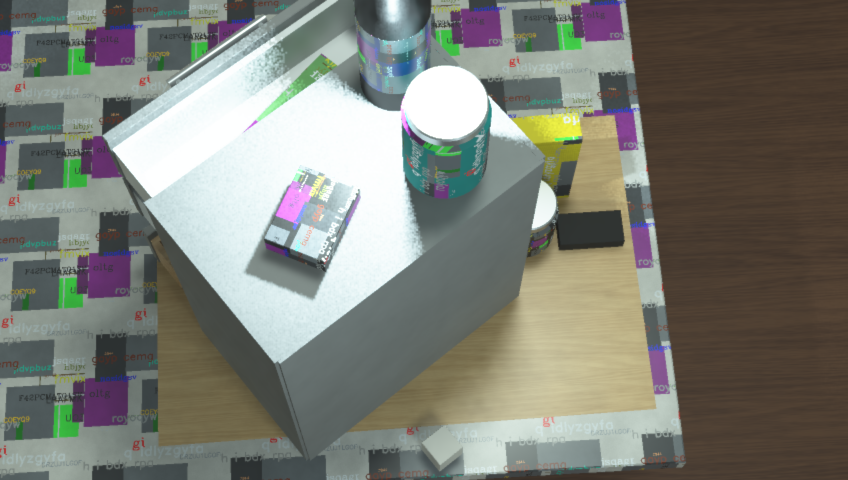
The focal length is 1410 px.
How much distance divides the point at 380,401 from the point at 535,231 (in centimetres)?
29.7

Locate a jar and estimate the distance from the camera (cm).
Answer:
(445, 132), 135.1 cm

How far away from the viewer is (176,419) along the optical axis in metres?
1.820

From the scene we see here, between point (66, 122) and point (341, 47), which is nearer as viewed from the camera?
point (341, 47)

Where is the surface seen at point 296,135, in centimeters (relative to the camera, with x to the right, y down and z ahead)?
(-13.6, -11.2, 150.2)

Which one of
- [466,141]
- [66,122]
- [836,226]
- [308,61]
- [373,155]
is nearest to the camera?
[466,141]

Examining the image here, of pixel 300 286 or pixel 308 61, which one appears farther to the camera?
pixel 308 61

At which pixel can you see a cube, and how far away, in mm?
(441, 448), 1769 mm

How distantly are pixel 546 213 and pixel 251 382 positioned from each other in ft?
1.430

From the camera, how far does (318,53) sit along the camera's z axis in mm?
1654

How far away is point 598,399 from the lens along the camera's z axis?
72.10 inches

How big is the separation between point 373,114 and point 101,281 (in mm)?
569

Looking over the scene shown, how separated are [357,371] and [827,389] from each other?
1339 millimetres

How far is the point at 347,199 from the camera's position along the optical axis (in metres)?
1.443

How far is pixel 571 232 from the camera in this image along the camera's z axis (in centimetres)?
189.6

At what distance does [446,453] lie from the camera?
5.795ft

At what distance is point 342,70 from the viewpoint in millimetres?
1531

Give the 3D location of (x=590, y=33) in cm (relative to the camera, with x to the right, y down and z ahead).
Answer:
(24.1, -29.9, 203.6)

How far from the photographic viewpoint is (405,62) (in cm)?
141.7
